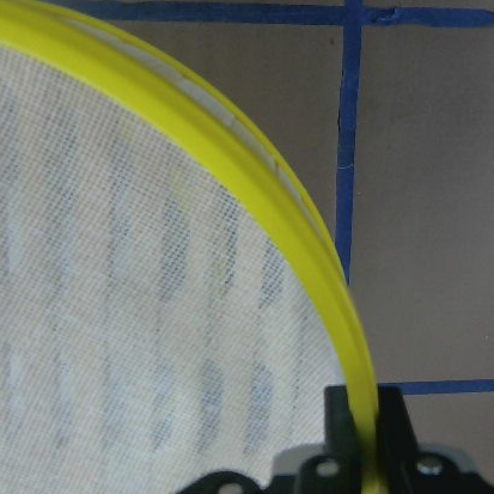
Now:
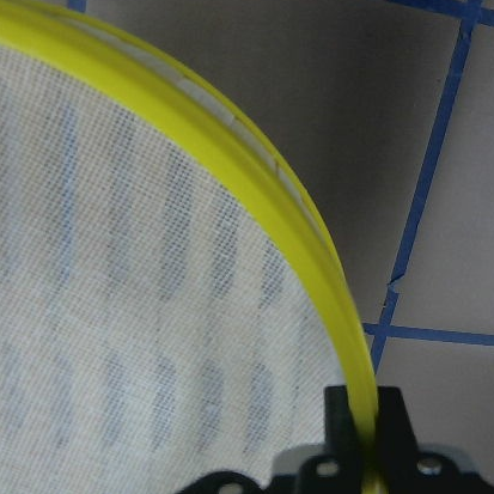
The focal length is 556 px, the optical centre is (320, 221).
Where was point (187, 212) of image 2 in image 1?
moved
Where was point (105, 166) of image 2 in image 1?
moved
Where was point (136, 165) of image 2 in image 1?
moved
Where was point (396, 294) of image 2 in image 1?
out of view
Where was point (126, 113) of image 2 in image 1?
moved
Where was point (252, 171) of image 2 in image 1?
moved
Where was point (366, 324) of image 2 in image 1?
out of view
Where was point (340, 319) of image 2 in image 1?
moved
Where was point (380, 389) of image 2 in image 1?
on the gripper
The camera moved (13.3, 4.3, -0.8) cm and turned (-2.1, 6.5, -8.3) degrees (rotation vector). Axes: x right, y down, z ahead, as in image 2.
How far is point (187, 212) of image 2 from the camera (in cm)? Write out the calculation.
In image 1: it moved, so can't triangulate
Depth by eye ~ 14.6 cm
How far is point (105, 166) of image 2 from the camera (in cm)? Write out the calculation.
In image 1: it moved, so can't triangulate
Depth by eye ~ 14.2 cm
